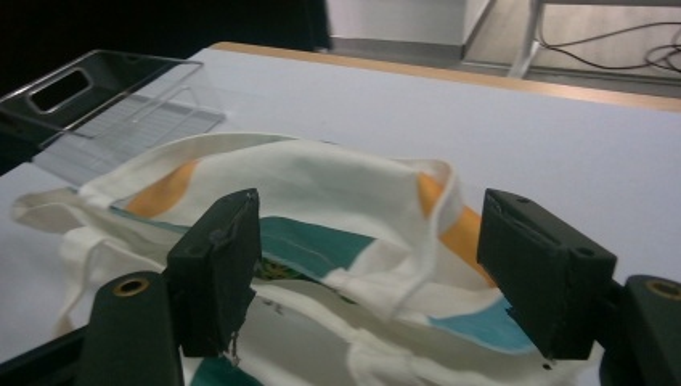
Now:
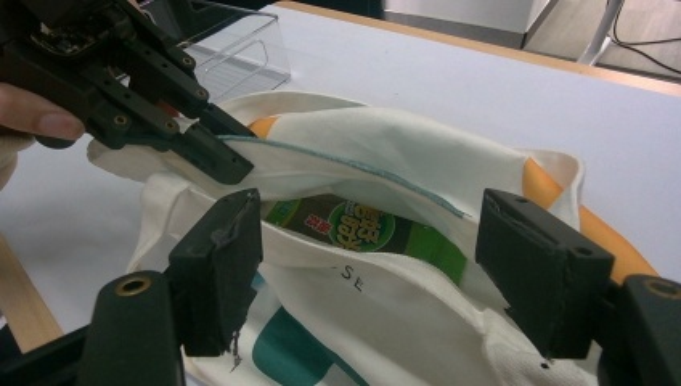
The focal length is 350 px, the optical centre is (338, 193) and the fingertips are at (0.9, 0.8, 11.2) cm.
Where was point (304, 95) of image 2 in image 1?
[223, 136]
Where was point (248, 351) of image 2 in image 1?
[187, 383]
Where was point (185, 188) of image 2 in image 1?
[99, 243]
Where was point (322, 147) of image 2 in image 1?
[241, 184]
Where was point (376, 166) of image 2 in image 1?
[293, 196]
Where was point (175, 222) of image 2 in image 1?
[93, 275]
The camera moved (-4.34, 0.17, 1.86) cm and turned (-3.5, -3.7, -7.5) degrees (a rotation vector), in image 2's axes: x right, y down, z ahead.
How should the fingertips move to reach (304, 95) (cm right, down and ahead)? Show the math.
Same point in image 1: (223, 136)
Lens distortion: small
Corrected for the turn = (223, 136) rotated by (3.5, 3.7, 7.5) degrees = (256, 102)
Parallax in x = 256 - 304 = -48 px
Pixels from centre = 256 - 338 = -82 px
Depth = (focal length * move right - pixels from centre * move ahead) / parallax = (350 * (-4.34) - (-82) * 1.86) / (-48) = (-1519 - (-152.52)) / (-48) = -1366.48 / (-48) = 28.5 cm
Right of the camera = (x - centre x) * depth / focal length = (304 - 338) * 28.5 / 350 = -2.8 cm
Down from the camera = (y - centre y) * depth / focal length = (95 - 193) * 28.5 / 350 = -8.0 cm
Offset = (right, down, depth) - fingertips = (-2.8, -8.0, 28.5) - (0.9, 0.8, 11.2) = (-3.7, -8.8, 17.3) cm
Is that point where the fingertips would close? no
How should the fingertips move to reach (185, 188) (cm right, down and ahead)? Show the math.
Same point in image 1: (99, 243)
Lens distortion: small
Corrected for the turn = (99, 243) rotated by (3.5, 3.7, 7.5) degrees = (129, 191)
Parallax in x = 129 - 185 = -56 px
Pixels from centre = 129 - 338 = -209 px
Depth = (focal length * move right - pixels from centre * move ahead) / parallax = (350 * (-4.34) - (-209) * 1.86) / (-56) = (-1519 - (-388.74)) / (-56) = -1130.26 / (-56) = 20.2 cm
Right of the camera = (x - centre x) * depth / focal length = (185 - 338) * 20.2 / 350 = -8.8 cm
Down from the camera = (y - centre y) * depth / focal length = (188 - 193) * 20.2 / 350 = -0.3 cm
Offset = (right, down, depth) - fingertips = (-8.8, -0.3, 20.2) - (0.9, 0.8, 11.2) = (-9.7, -1.1, 9.0) cm
Is that point where the fingertips would close? no
